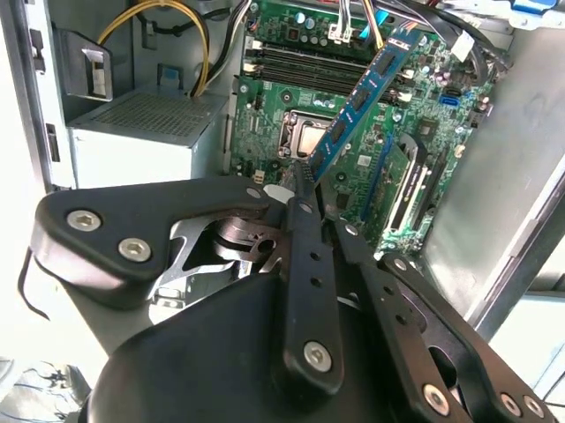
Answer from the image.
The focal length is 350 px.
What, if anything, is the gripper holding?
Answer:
The gripper is holding a blue memory module between its fingertips.
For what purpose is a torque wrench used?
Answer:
A torque wrench is used to tighten a fastener to a specified torque.
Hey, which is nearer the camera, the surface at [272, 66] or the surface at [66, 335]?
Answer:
surface at [66, 335]
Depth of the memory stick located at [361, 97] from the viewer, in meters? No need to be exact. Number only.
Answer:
0.16
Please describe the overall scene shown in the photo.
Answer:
A black mechanical gripper extends into an open metal computer case, holding a blue memory module above a green circuit board. A metal box with a perforated surface sits to the left of the board, and several cables run along the top of the case. The surroundings outside the case are brightly lit.
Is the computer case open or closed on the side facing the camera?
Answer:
Open.
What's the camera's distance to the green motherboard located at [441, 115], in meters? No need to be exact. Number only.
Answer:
0.35
